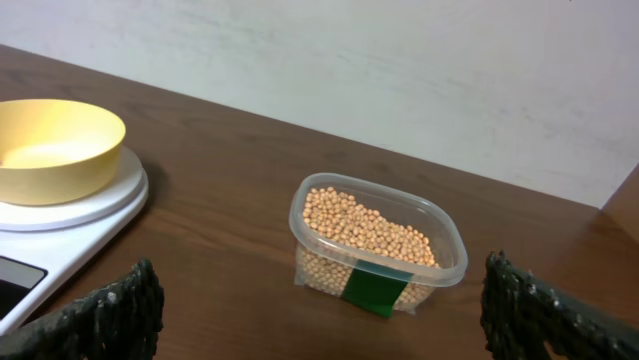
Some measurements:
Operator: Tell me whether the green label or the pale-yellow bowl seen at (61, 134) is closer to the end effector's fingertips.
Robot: The green label
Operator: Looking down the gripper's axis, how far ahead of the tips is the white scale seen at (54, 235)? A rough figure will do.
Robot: 0.14 m
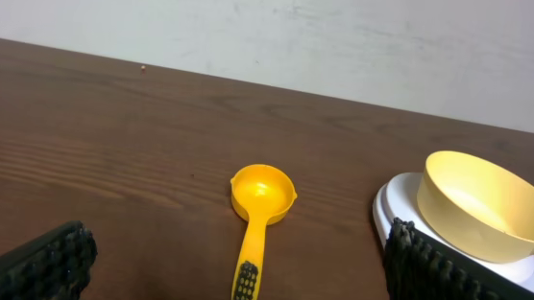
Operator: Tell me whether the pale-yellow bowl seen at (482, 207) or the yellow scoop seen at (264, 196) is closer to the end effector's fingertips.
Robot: The yellow scoop
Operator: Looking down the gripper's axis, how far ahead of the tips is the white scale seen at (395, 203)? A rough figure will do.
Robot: 0.18 m
